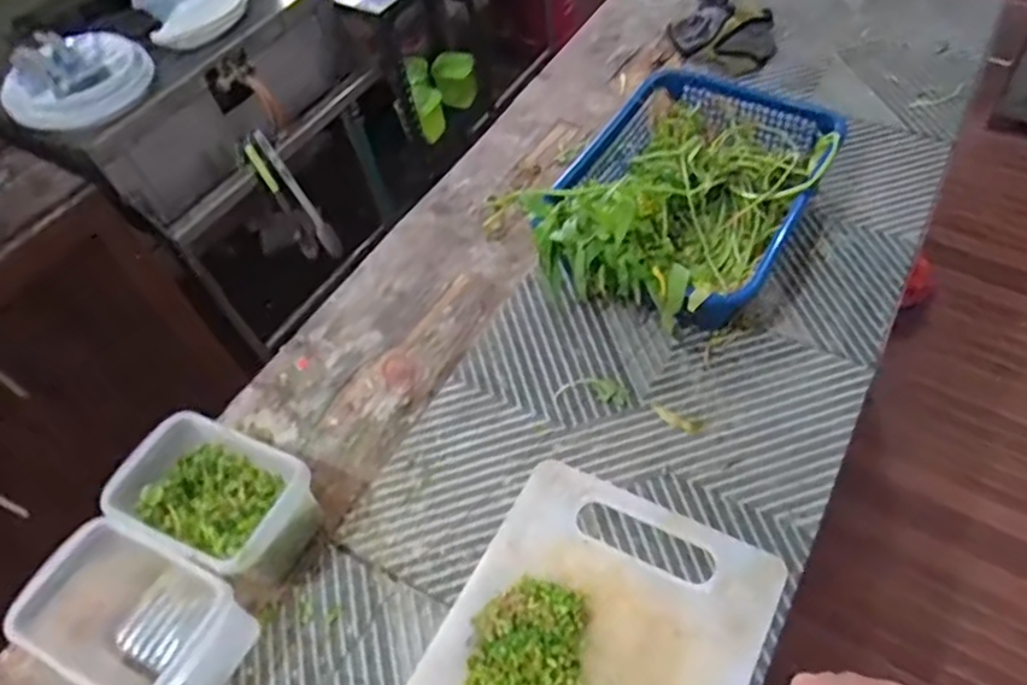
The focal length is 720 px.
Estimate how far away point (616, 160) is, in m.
0.739
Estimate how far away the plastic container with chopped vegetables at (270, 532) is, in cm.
64.8
